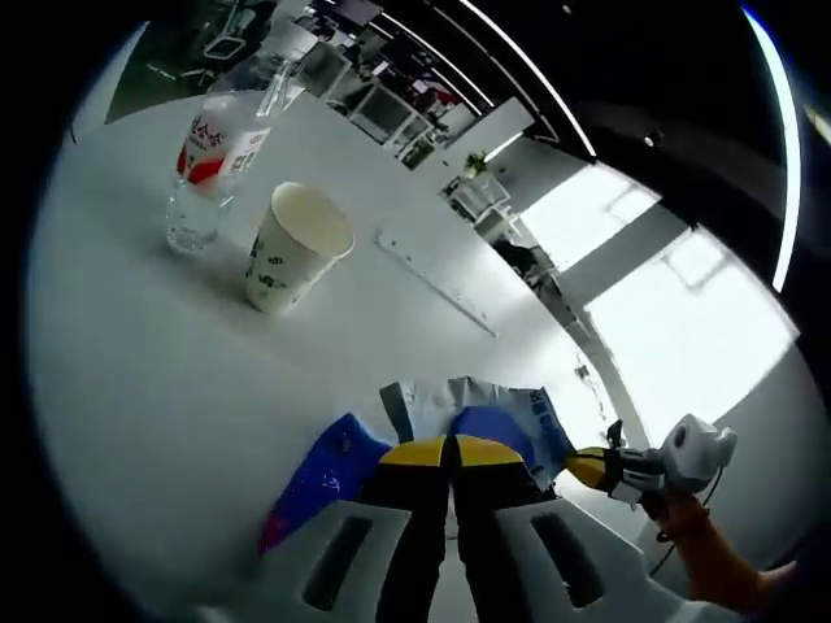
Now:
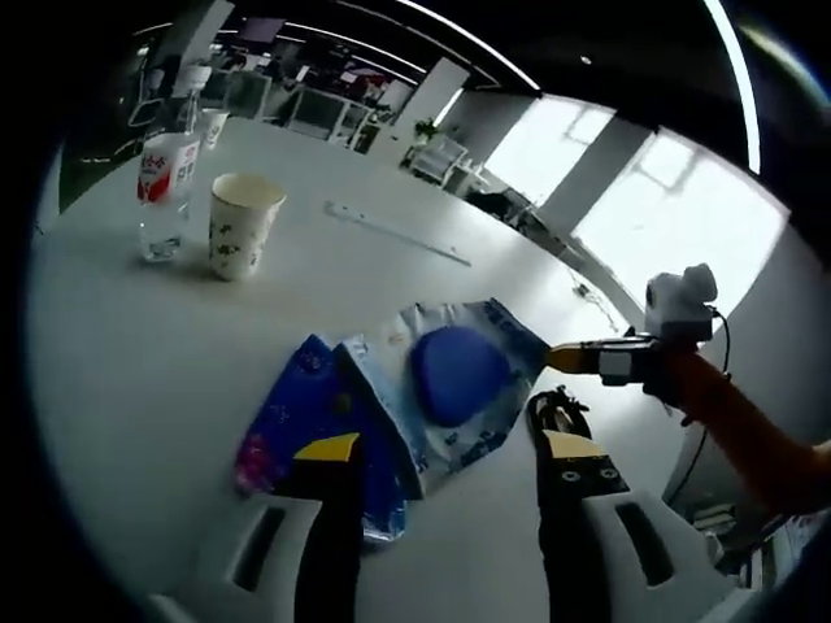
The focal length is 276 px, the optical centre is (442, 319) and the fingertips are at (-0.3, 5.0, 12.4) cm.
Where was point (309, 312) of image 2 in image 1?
[345, 374]
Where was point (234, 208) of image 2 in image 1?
[294, 243]
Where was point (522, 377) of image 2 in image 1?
[543, 473]
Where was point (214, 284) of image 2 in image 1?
[244, 309]
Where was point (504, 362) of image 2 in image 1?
[531, 455]
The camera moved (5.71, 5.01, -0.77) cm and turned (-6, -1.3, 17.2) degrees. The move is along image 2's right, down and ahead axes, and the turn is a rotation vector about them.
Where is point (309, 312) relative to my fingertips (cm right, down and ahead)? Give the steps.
In image 1: (345, 374)
Lens distortion: too large to triangulate
Estimated depth ≈ 22.7 cm
Right of the camera ≈ -12.0 cm
Down from the camera ≈ -0.7 cm
Offset = (right, down, depth) - fingertips = (-12.0, -0.7, 22.7) - (-0.3, 5.0, 12.4) = (-11.7, -5.7, 10.3) cm
Between the fingers? no
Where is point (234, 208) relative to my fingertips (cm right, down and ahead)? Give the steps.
In image 1: (294, 243)
Lens distortion: too large to triangulate
Estimated depth ≈ 14.5 cm
Right of the camera ≈ -15.2 cm
Down from the camera ≈ -8.1 cm
Offset = (right, down, depth) - fingertips = (-15.2, -8.1, 14.5) - (-0.3, 5.0, 12.4) = (-14.9, -13.1, 2.1) cm
Between the fingers? no
